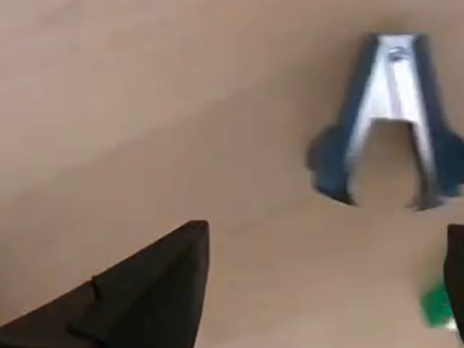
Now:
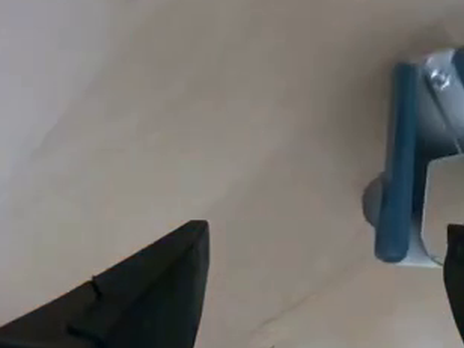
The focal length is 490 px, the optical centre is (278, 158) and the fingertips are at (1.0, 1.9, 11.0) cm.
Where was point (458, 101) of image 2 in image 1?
[408, 79]
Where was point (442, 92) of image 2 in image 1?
[398, 68]
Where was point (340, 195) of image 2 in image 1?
[286, 140]
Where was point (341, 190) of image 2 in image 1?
[287, 136]
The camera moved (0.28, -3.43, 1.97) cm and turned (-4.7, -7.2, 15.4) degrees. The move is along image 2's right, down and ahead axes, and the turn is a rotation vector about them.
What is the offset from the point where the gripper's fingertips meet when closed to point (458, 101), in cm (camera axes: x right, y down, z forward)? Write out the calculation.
Match in image 1: (408, 79)
Lens distortion: small
Without the rotation = (408, 79) rotated by (4.7, 7.2, -15.4) degrees = (446, -9)
Parallax in y = -9 - 101 = -110 px
Pixels from centre = -9 - 158 = -167 px
Depth = (focal length * move down - pixels from centre * move ahead) / parallax = (490 * (-3.43) - (-167) * 1.97) / (-110) = (-1680.7 - (-328.99)) / (-110) = -1351.71 / (-110) = 12.3 cm
Right of the camera = (x - centre x) * depth / focal length = (458 - 278) * 12.3 / 490 = 4.5 cm
Down from the camera = (y - centre y) * depth / focal length = (101 - 158) * 12.3 / 490 = -1.4 cm
Offset = (right, down, depth) - fingertips = (4.5, -1.4, 12.3) - (1.0, 1.9, 11.0) = (3.5, -3.3, 1.3) cm
Between the fingers? no
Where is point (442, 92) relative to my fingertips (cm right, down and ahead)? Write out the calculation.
Match in image 1: (398, 68)
Lens distortion: small
Without the rotation = (398, 68) rotated by (4.7, 7.2, -15.4) degrees = (432, -17)
Parallax in y = -17 - 92 = -109 px
Pixels from centre = -17 - 158 = -175 px
Depth = (focal length * move down - pixels from centre * move ahead) / parallax = (490 * (-3.43) - (-175) * 1.97) / (-109) = (-1680.7 - (-344.75)) / (-109) = -1335.95 / (-109) = 12.3 cm
Right of the camera = (x - centre x) * depth / focal length = (442 - 278) * 12.3 / 490 = 4.1 cm
Down from the camera = (y - centre y) * depth / focal length = (92 - 158) * 12.3 / 490 = -1.7 cm
Offset = (right, down, depth) - fingertips = (4.1, -1.7, 12.3) - (1.0, 1.9, 11.0) = (3.1, -3.6, 1.3) cm
Between the fingers? no
